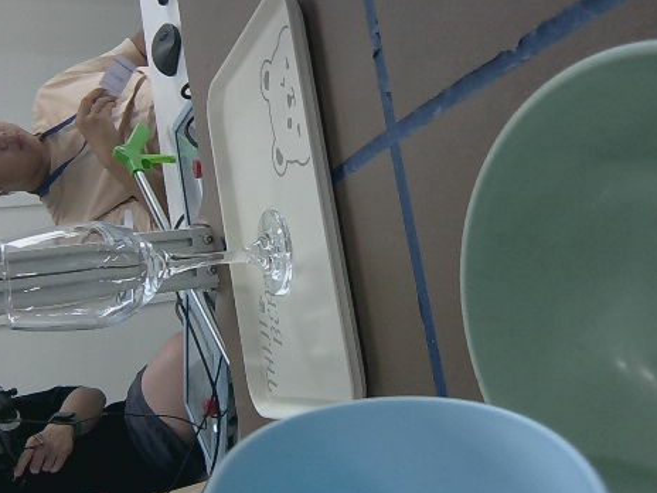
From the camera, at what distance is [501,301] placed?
21.6 centimetres

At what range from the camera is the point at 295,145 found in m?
0.482

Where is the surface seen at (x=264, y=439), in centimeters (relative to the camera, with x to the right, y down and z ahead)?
(-1.8, 5.5, 18.9)

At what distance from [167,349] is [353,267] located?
1.088 m

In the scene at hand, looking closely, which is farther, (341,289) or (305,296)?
(305,296)

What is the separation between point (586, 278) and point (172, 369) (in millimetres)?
1257

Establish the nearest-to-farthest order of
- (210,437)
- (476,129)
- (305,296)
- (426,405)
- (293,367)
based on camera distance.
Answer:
(426,405), (476,129), (305,296), (293,367), (210,437)

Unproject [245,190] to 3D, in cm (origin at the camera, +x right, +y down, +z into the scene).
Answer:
(-7.4, -5.0, 59.5)

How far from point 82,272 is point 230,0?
0.282 meters

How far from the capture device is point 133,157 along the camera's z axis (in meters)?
1.218

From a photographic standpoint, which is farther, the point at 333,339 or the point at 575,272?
the point at 333,339

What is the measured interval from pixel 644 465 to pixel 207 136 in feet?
1.898

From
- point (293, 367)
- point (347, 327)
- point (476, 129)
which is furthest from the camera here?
point (293, 367)

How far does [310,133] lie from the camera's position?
1.402ft

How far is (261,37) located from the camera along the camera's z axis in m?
0.519

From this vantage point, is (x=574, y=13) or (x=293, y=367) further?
(x=293, y=367)

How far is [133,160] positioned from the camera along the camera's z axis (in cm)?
121.5

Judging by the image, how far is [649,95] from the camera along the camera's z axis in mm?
168

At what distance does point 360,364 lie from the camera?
1.362ft

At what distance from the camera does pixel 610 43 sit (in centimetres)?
22.2

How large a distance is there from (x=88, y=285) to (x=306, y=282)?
0.502 ft

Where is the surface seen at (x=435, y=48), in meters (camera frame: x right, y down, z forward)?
(0.052, -0.096, 0.315)

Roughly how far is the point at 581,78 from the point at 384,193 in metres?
0.212
